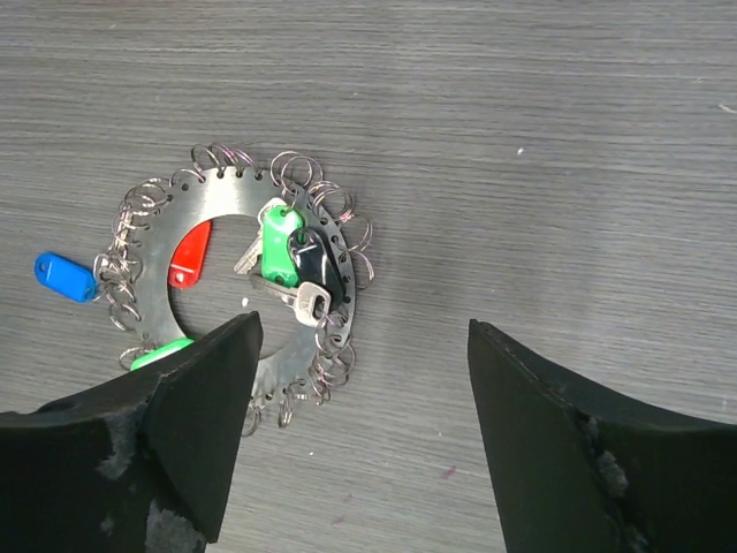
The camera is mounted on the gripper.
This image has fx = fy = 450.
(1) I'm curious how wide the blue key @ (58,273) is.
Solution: 0.8 inches.
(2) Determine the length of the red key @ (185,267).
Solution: 1.5 inches.
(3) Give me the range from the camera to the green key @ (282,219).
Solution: 9.6 inches.
